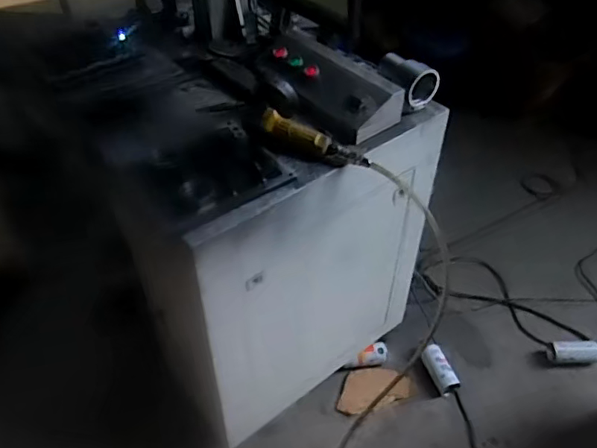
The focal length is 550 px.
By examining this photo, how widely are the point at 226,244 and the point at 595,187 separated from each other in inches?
69.60

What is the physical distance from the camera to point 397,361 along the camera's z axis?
1.534 metres

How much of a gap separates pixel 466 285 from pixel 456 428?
43.3cm

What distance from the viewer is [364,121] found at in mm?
999

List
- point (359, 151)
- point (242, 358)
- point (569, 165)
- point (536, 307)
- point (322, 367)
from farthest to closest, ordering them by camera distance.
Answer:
1. point (569, 165)
2. point (536, 307)
3. point (322, 367)
4. point (242, 358)
5. point (359, 151)

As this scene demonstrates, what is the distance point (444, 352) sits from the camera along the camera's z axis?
151.7 centimetres

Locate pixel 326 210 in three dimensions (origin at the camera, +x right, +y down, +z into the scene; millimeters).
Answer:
(52, -24, 1029)

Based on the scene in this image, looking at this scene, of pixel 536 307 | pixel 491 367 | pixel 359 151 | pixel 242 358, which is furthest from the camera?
pixel 536 307

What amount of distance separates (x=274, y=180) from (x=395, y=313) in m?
0.719

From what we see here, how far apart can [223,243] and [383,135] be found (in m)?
0.378

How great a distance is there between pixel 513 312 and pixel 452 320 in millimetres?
232

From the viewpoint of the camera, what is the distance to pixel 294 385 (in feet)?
4.054

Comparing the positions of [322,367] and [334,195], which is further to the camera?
[322,367]

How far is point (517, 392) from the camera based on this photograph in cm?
149.6

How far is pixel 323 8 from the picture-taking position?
2.801 ft

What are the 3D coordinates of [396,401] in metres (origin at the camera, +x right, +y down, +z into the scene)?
(0.265, 0.478, 1.472)

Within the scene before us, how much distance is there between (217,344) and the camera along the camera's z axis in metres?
0.968

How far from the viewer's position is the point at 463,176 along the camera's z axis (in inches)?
93.35

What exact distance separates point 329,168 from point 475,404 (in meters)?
0.870

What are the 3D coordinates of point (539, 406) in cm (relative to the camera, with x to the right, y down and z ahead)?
(65.1, 49.4, 147.5)

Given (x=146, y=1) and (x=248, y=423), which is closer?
(x=248, y=423)

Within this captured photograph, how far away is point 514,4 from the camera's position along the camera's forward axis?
205.5cm
